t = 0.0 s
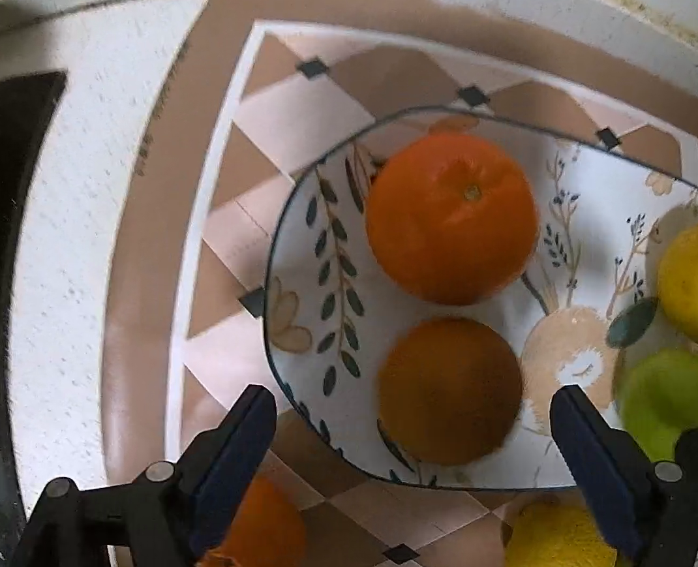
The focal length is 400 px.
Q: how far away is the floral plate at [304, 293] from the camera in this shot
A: 160 mm
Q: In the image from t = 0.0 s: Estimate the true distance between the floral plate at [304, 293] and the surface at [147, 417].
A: 110 mm
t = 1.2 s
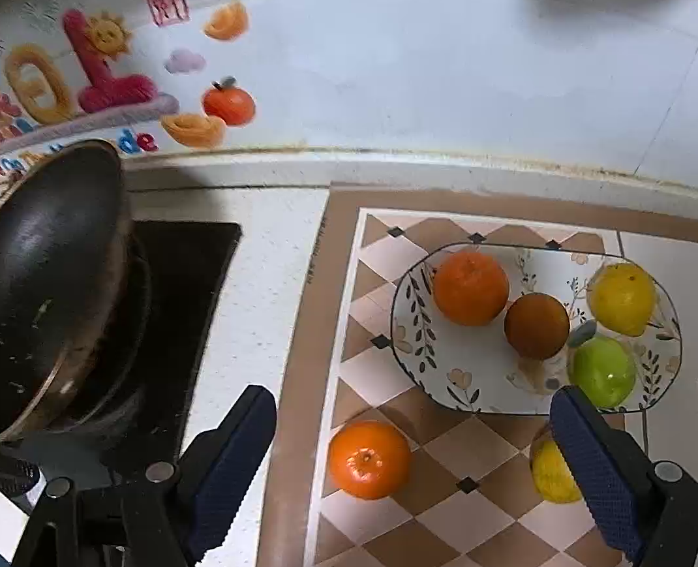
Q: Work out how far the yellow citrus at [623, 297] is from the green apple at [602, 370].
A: 71 mm
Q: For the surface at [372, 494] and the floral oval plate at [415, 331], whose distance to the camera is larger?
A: The floral oval plate at [415, 331]
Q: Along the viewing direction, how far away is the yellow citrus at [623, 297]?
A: 276 mm
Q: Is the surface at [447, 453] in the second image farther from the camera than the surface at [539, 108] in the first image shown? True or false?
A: True
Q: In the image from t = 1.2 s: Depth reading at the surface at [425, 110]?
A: 354 mm
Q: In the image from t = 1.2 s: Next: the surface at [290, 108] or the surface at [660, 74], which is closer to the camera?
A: The surface at [660, 74]
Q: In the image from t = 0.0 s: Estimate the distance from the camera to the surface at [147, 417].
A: 179 mm
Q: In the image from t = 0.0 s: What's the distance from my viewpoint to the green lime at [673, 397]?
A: 121 mm
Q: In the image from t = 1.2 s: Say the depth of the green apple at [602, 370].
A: 253 mm
